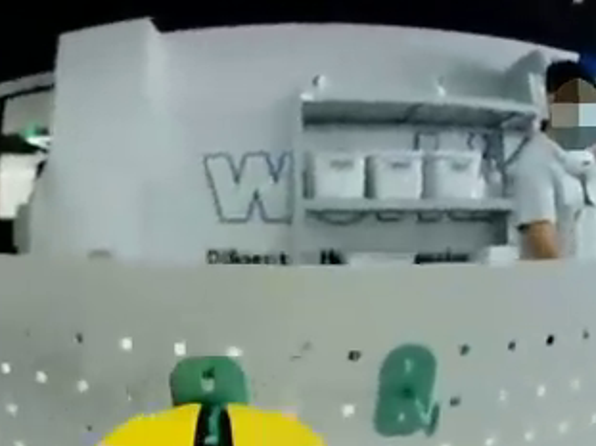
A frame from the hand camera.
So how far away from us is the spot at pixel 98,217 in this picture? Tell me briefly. Roughly 2.36 m from the viewpoint.
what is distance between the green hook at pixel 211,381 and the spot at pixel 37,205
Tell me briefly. About 2.76 m.
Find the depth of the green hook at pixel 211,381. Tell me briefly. Depth: 0.13 m.
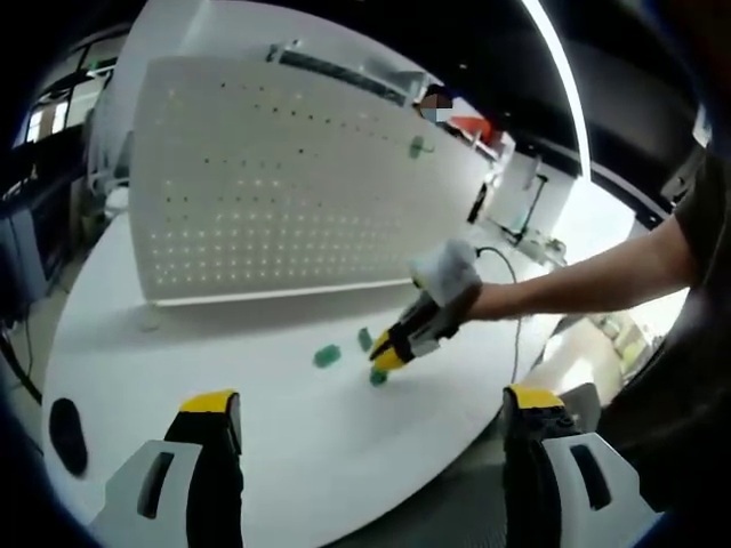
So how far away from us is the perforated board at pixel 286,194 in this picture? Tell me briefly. Roughly 0.33 m from the viewpoint.
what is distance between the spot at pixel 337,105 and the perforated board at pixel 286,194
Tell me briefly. About 0.15 m.
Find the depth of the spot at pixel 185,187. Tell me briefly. Depth: 0.23 m.
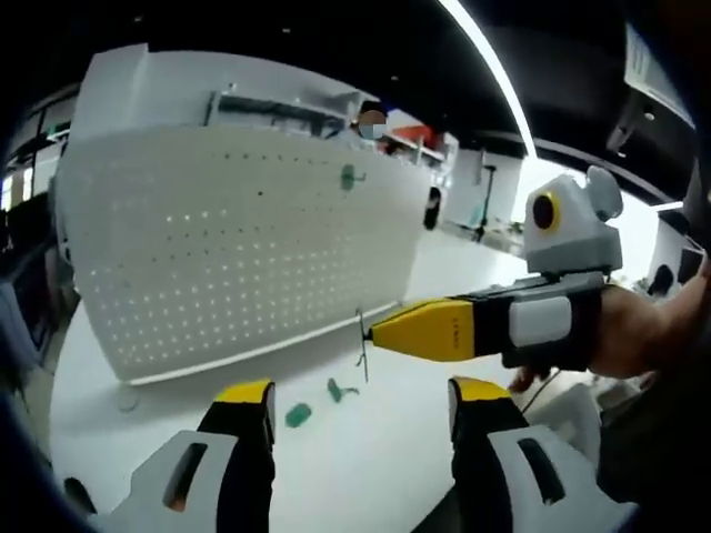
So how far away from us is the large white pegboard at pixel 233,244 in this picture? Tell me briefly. Roughly 0.30 m from the viewpoint.
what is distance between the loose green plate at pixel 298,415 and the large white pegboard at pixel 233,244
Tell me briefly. About 0.26 m.
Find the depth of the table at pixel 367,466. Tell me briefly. Depth: 0.23 m.
